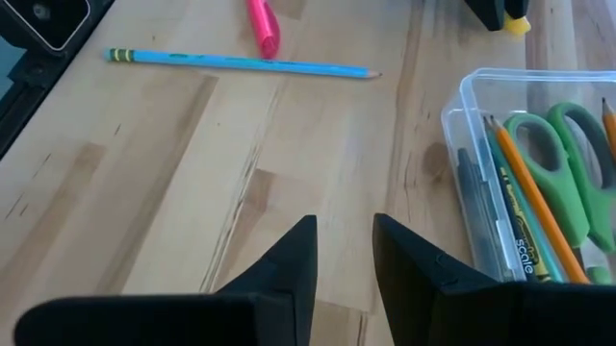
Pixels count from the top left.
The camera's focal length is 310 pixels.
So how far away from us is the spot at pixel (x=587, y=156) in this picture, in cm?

Approximately 21.4 centimeters.

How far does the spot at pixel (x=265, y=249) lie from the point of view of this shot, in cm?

It's roughly 17.5 centimeters from the lens.

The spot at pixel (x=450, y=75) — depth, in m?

Close to 0.236 meters.

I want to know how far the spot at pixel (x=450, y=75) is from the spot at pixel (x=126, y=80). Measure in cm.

About 23.0 centimeters.

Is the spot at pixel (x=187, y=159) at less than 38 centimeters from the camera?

yes

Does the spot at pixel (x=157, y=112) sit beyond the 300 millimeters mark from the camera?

no

